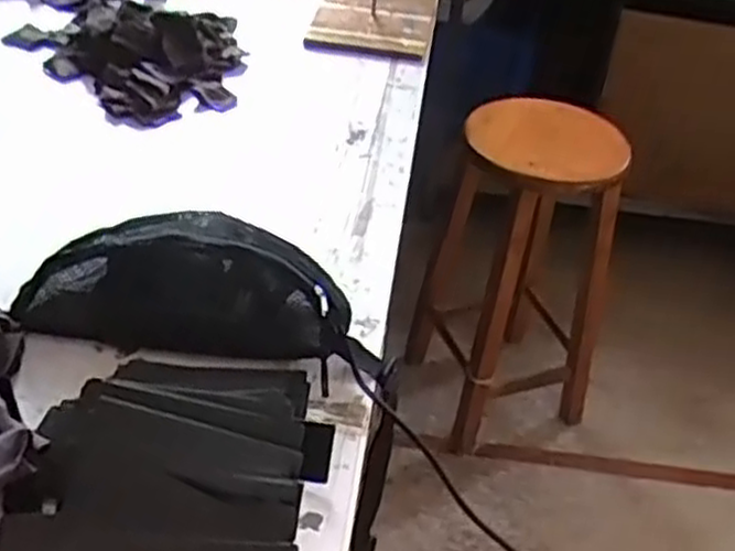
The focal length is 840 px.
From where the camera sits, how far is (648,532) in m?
1.602

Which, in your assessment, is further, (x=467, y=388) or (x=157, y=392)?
(x=467, y=388)

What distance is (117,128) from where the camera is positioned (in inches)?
39.94

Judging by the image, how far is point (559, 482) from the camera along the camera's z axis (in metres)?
1.627

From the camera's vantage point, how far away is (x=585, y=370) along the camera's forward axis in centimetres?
170.8

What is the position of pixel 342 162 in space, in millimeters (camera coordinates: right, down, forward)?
(-30, -136, 1017)

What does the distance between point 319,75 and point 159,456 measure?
0.710 m

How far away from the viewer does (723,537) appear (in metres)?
1.604

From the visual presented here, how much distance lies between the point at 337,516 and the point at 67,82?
0.712 meters

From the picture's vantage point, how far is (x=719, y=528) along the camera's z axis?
5.277 feet

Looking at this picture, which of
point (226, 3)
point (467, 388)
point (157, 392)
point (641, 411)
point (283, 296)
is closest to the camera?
point (157, 392)

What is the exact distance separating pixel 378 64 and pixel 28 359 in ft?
2.224

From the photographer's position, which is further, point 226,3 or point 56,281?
point 226,3

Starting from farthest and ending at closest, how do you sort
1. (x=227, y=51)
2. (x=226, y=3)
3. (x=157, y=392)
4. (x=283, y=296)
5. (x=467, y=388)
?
(x=467, y=388)
(x=226, y=3)
(x=227, y=51)
(x=283, y=296)
(x=157, y=392)

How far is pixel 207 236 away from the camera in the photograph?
716 mm

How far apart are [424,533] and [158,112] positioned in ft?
2.963

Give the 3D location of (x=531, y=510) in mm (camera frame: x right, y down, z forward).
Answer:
(311, 446, 1580)

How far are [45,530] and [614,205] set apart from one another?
1285mm

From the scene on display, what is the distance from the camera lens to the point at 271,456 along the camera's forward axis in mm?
598

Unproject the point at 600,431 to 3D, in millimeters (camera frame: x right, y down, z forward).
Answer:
(483, 324, 1722)

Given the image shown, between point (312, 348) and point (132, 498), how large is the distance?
0.673ft

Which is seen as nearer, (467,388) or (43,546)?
(43,546)

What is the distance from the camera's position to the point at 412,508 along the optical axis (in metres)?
1.550
